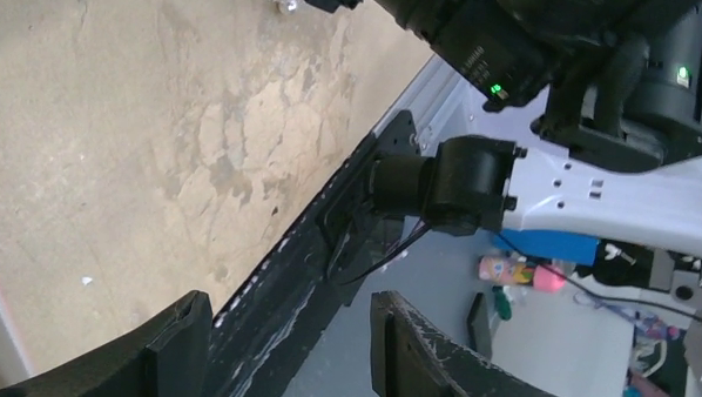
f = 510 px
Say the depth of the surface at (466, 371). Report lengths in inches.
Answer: Around 3.5 in.
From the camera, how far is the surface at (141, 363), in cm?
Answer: 8.6 cm.
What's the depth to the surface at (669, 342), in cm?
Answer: Approximately 276.5 cm.
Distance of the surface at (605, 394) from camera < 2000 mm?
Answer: no
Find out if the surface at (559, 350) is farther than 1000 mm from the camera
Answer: yes
